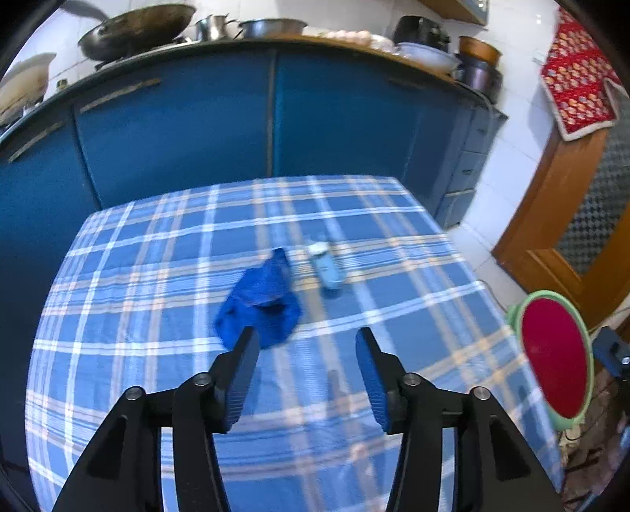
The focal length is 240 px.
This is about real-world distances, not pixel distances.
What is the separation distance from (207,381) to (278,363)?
0.364 ft

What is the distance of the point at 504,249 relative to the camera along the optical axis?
1.056 metres

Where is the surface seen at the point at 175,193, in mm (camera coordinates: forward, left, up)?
(332, 214, 121)

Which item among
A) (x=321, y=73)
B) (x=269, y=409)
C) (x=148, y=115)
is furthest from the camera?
(x=321, y=73)

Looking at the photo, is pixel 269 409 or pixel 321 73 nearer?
pixel 269 409

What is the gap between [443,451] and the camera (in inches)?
5.00

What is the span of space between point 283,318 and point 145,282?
0.160 metres

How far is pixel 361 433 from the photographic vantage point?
0.468ft

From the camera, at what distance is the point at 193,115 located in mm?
336

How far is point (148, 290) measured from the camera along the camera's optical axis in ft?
0.693

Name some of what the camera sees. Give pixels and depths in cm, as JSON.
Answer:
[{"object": "worktop", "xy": [118, 314], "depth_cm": 18.8}, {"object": "small pale-blue bottle", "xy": [327, 268], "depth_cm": 23.4}, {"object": "crumpled blue wrapper", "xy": [260, 303], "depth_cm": 17.7}]

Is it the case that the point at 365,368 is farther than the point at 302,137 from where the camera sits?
No

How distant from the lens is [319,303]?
0.717 ft

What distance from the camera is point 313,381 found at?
0.170 meters

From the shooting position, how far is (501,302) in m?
0.935

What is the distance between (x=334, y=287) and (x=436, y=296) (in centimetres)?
11.2

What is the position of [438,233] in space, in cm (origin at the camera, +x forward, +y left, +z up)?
(30.6, -18.2, 5.1)

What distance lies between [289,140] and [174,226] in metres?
0.325
